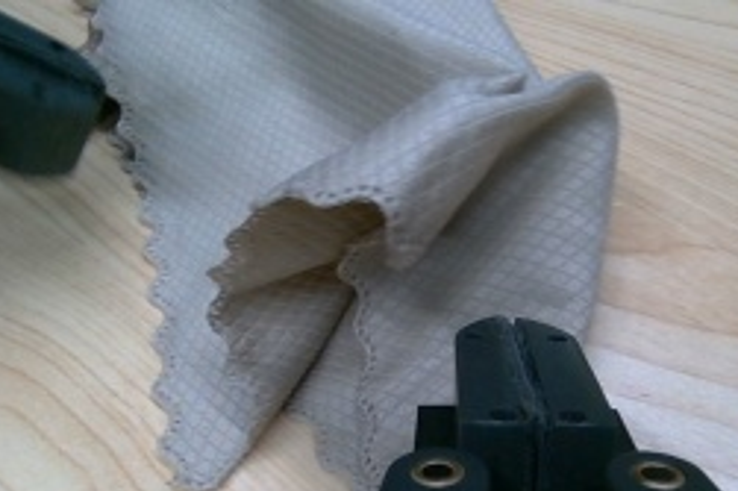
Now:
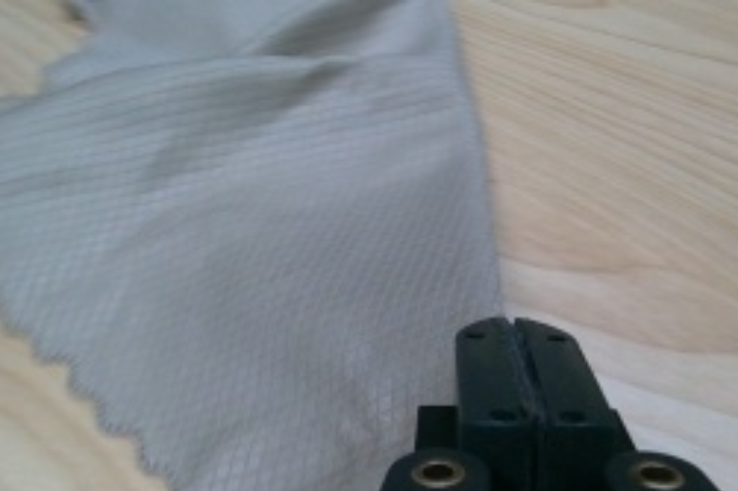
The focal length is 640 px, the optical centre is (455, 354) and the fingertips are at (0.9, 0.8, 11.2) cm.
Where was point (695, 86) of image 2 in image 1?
[733, 58]
